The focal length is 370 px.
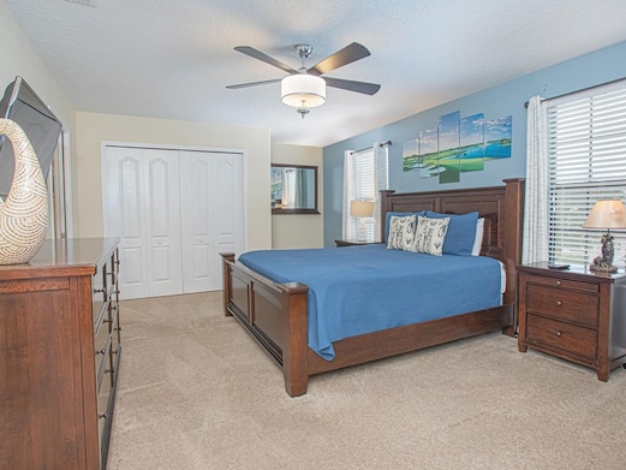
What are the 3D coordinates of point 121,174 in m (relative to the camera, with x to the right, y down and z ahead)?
(-2.56, -0.81, 5.06)

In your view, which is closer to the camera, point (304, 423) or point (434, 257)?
point (304, 423)

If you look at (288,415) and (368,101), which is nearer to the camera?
(288,415)

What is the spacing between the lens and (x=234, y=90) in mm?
3979

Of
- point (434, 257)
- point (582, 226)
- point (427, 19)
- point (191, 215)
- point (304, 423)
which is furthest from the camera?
point (191, 215)

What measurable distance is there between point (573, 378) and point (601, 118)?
2081 mm

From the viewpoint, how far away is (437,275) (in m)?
2.98

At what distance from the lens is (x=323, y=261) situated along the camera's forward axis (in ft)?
11.0

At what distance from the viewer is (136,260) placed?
5179 millimetres

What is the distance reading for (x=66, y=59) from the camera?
3180mm

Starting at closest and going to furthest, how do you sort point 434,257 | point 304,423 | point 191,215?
point 304,423, point 434,257, point 191,215

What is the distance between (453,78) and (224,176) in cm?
346

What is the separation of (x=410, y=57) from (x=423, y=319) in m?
2.18

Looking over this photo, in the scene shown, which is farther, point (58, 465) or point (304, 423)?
point (304, 423)

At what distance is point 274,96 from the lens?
4170mm

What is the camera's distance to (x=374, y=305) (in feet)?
8.78

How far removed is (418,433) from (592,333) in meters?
1.61

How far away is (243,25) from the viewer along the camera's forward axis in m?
2.59

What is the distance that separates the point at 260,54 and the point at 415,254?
2388 millimetres

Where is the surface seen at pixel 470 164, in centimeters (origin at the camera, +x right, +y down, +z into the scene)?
(178, -80, 413)

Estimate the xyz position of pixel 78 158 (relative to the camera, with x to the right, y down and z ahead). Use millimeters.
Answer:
(-2969, -978, 4797)

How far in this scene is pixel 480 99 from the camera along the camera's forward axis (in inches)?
157

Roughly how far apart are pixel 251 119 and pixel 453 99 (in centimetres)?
266
